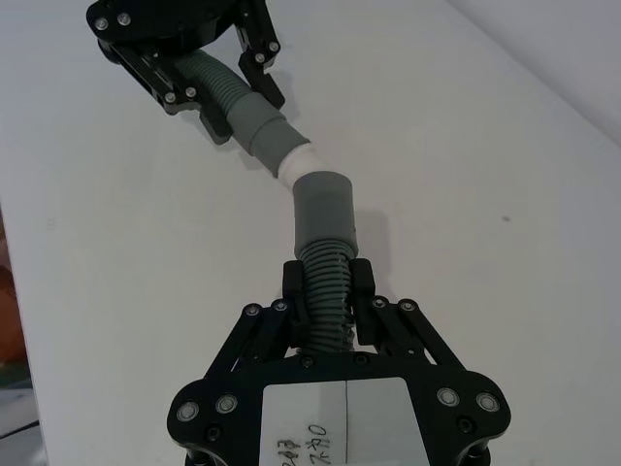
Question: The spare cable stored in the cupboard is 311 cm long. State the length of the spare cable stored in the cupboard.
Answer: 311 cm

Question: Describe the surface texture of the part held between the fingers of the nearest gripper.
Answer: It has closely spaced ridges running around it, like a corrugated hose.

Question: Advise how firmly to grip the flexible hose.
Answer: Gently, so it isn't crushed.

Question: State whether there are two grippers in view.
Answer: Yes, there are two.

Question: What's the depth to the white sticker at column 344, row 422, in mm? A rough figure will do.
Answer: 103

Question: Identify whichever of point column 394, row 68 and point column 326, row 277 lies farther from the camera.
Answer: point column 394, row 68

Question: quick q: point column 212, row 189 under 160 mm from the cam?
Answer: no

